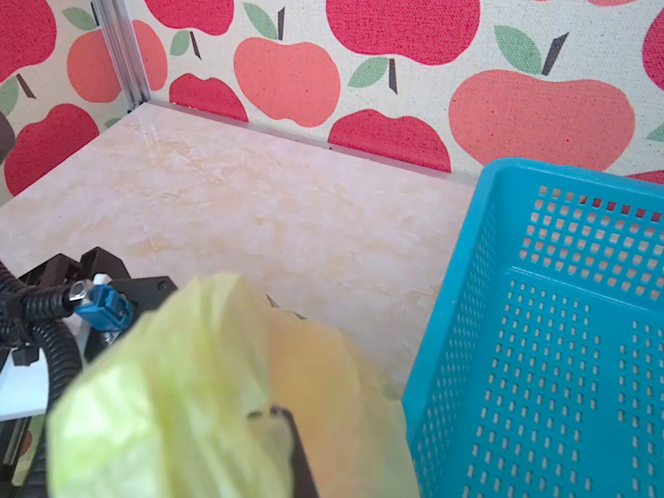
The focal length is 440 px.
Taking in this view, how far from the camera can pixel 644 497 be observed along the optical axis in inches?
14.49

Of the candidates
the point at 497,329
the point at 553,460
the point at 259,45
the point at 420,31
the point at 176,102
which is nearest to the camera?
the point at 553,460

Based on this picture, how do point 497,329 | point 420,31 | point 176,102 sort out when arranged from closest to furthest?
point 497,329 → point 420,31 → point 176,102

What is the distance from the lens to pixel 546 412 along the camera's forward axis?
404 millimetres

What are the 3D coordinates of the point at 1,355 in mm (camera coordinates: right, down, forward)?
(-139, 42, 173)

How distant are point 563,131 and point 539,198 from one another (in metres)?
0.148

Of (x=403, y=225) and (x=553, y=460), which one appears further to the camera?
(x=403, y=225)

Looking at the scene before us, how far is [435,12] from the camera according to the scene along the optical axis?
1.697 feet

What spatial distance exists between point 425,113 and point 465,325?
0.315 metres

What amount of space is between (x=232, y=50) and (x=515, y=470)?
0.598 meters

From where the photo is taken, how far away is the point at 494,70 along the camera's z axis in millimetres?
536

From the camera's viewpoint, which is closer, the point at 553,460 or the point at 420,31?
the point at 553,460

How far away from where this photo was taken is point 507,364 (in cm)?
43.3

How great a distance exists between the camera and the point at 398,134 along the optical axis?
0.640m

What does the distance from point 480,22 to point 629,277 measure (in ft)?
0.934

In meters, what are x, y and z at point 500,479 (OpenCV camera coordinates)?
(0.119, 0.155, 0.372)

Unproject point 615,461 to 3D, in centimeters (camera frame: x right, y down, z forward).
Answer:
(20.2, 14.1, 38.4)

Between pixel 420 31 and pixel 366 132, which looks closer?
pixel 420 31

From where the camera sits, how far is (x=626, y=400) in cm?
41.3

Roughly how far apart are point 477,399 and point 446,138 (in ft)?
1.089

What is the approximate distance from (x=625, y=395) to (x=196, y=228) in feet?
1.470

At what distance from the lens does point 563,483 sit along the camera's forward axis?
371mm

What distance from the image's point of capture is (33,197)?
0.587 metres
